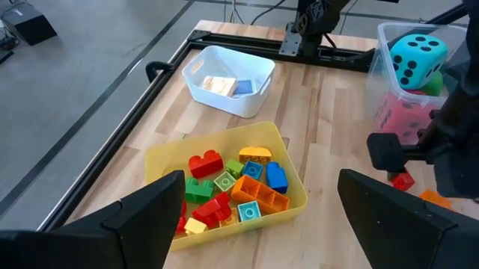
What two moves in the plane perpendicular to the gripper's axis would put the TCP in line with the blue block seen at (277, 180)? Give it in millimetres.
53 mm right, 169 mm down

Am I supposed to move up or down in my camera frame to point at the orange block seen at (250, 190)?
Down

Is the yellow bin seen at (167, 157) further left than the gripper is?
Yes

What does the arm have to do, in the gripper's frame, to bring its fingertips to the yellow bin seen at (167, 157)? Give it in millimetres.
160 mm left, 148 mm down, 343 mm forward

